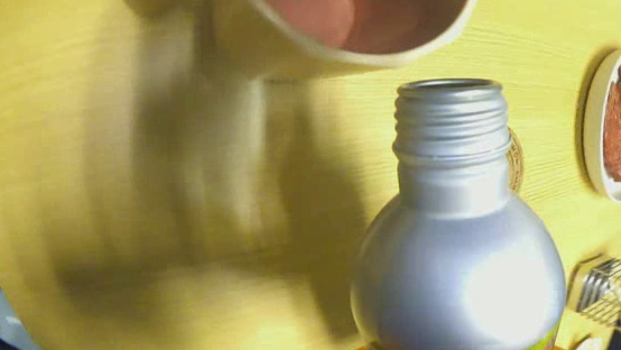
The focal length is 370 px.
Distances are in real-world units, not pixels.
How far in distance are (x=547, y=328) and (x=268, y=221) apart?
0.160m

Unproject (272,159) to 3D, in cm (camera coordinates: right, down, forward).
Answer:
(-2.1, -0.9, 20.1)

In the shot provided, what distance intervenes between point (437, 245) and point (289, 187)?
0.449 ft

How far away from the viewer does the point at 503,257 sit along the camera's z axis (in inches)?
2.81

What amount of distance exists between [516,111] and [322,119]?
163 mm

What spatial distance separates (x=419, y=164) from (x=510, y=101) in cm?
22.4

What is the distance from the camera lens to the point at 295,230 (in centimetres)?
21.3

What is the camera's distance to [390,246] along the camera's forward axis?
8.5 cm

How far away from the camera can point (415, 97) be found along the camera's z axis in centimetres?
7.7

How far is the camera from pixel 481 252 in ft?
0.237

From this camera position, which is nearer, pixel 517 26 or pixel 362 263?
pixel 362 263

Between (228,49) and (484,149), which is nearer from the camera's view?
(484,149)

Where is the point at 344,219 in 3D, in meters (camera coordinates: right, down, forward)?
(0.020, 0.030, 0.220)

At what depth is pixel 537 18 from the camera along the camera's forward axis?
0.243 m

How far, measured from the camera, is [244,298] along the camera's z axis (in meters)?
0.213

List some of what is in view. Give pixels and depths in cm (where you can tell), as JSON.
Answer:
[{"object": "silver bottle", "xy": [456, 259], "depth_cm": 7.3}, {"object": "round brown coaster", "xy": [515, 159]}, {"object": "yellow table", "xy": [105, 159]}]

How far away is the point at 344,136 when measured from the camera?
21.0 cm

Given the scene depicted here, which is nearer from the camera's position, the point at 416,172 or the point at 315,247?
the point at 416,172
